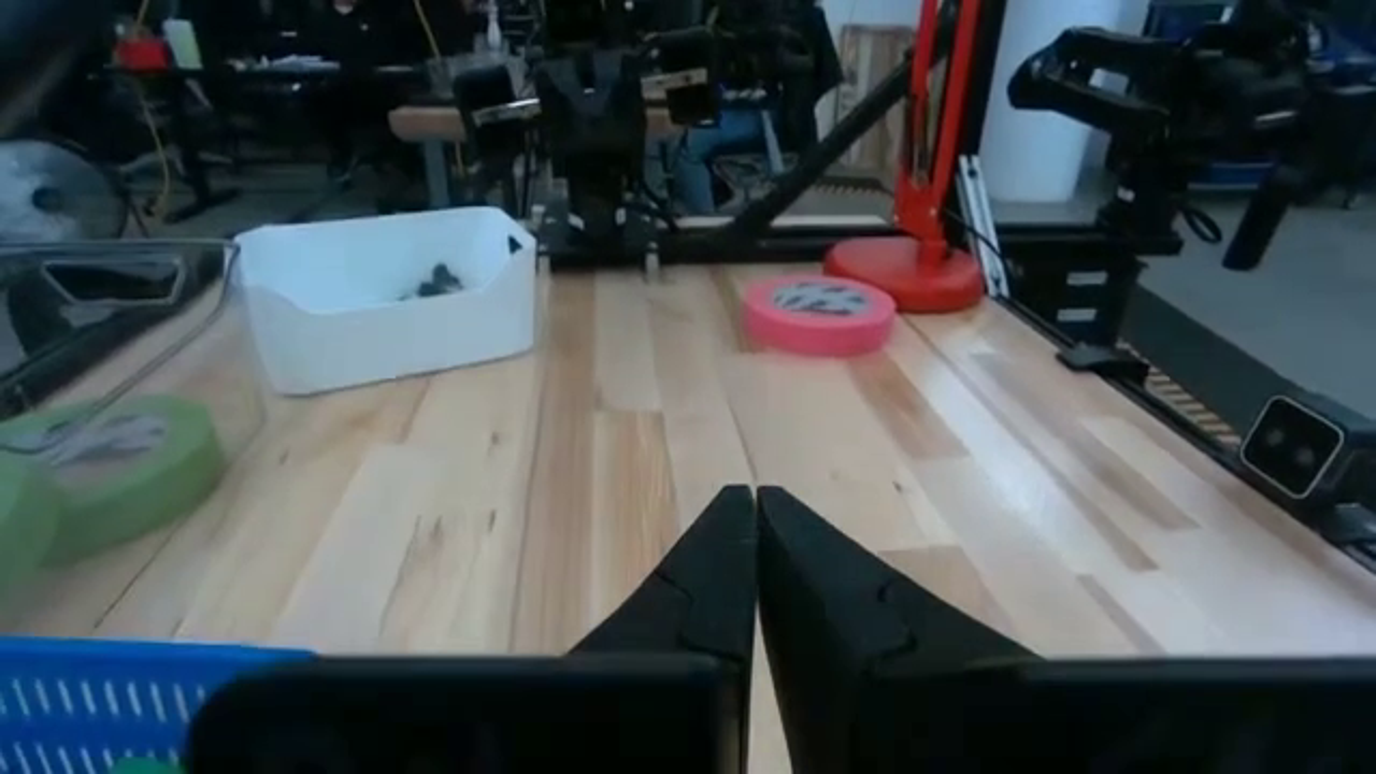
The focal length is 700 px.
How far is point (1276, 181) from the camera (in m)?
0.637
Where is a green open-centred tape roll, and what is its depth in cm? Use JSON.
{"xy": [136, 471], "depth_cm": 33.8}
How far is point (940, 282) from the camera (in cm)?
61.0
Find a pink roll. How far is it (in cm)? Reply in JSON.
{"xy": [820, 314], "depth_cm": 53.7}
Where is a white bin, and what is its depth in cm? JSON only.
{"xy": [332, 276], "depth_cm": 54.5}
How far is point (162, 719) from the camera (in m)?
0.214
